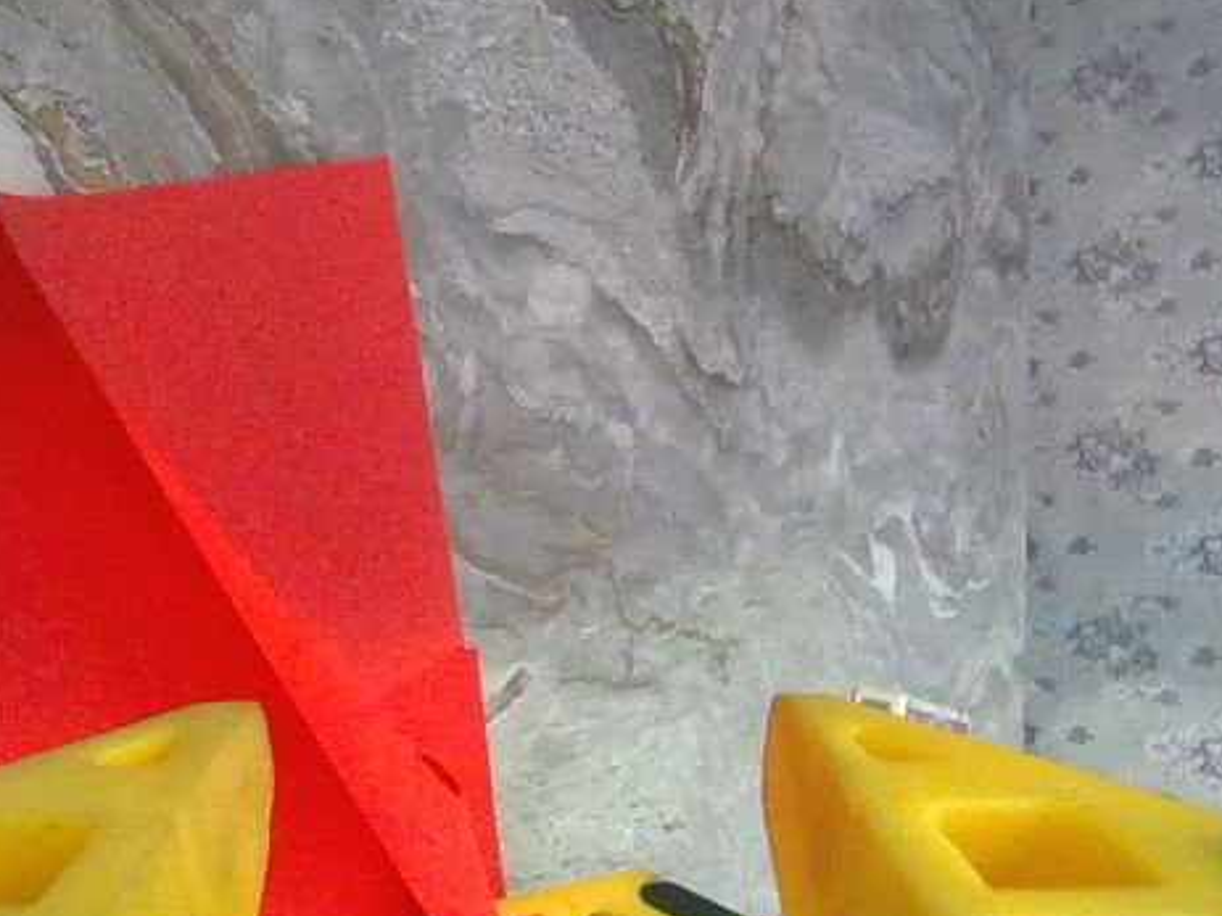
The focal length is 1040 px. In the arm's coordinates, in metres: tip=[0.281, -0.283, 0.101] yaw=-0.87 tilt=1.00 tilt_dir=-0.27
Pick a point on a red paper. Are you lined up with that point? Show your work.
Red paper: at (135, 405)
Where the gripper would land, going straight down: (39, 635)
Error right in the picture ~ 0.014 m
Error up in the picture ~ 0.032 m
Picture right, in the arm's axes = (cos(yaw), sin(yaw)) = (cos(-0.87), sin(-0.87)) = (0.645, -0.764)
Picture up, in the arm's axes = (-sin(yaw), cos(yaw)) = (0.764, 0.645)
Move = error right * picture right + error up * picture up = 0.014 * (0.645, -0.764) + 0.032 * (0.764, 0.645) = (0.033, 0.010) m
Goal = tip + move = (0.281, -0.283) + (0.033, 0.010) = (0.314, -0.273) m
Distance to move = sqrt(0.033**2 + 0.010**2) = 0.034 m
Lined up (within 0.02 m)? 0.034 >= 0.02, so no
